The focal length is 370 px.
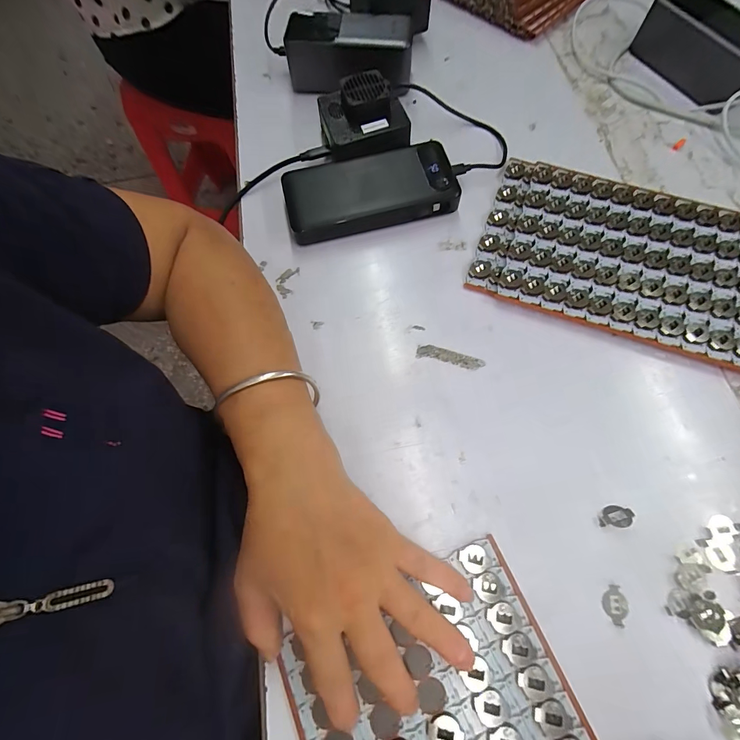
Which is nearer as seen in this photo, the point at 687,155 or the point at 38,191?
the point at 38,191

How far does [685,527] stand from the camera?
257 millimetres

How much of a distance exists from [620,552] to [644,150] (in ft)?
1.303

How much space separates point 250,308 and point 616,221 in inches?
13.02

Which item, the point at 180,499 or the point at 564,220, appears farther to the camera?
the point at 564,220

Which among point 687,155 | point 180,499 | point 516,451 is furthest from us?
point 687,155

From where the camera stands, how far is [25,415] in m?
0.180

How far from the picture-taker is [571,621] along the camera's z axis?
0.241 metres

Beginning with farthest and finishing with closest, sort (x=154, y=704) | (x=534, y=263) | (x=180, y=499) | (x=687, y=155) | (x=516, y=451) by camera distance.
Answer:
(x=687, y=155), (x=534, y=263), (x=516, y=451), (x=180, y=499), (x=154, y=704)

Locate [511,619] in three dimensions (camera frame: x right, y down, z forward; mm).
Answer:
(89, 158, 236)

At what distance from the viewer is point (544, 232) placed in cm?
33.7

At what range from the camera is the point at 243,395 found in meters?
0.235

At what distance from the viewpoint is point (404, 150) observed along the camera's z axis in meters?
0.362

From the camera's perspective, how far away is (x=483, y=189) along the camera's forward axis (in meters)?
0.370

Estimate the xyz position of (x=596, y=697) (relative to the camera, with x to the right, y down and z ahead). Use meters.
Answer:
(0.137, 0.198, 0.226)

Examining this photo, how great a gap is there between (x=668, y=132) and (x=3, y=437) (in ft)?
1.982

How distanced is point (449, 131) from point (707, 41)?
11.37 inches

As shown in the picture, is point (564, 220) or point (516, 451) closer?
point (516, 451)

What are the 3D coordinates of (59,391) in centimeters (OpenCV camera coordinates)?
(-16.1, 1.1, 19.4)

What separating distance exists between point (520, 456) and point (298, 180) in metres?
0.307

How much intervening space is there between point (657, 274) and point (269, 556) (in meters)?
0.369

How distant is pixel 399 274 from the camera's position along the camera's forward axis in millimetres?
334

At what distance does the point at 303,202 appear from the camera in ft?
1.116
